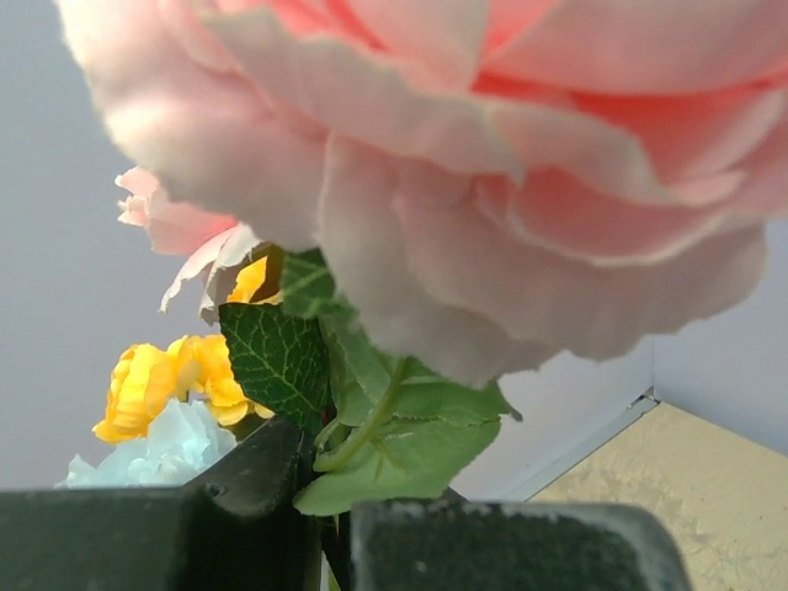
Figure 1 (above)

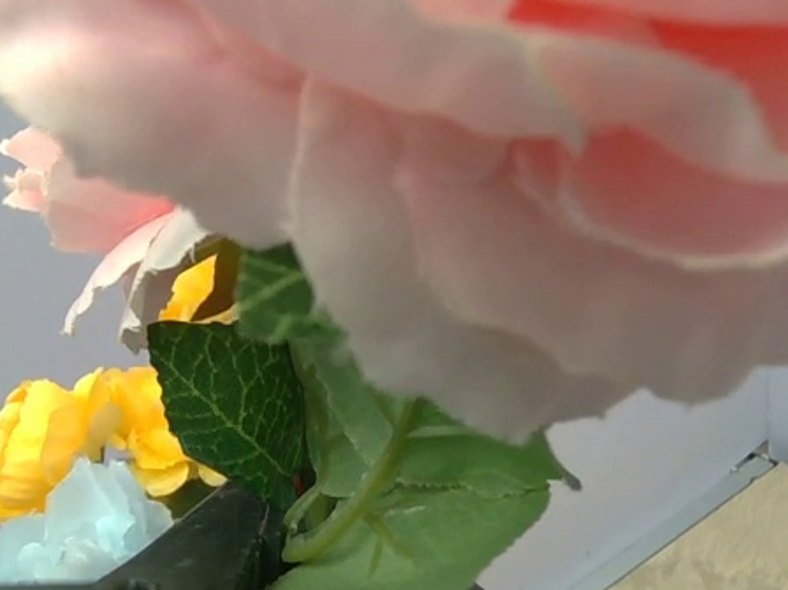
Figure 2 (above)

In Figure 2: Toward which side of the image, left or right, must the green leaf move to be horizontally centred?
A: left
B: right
B: right
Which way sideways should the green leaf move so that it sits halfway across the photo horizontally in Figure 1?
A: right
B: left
A: right
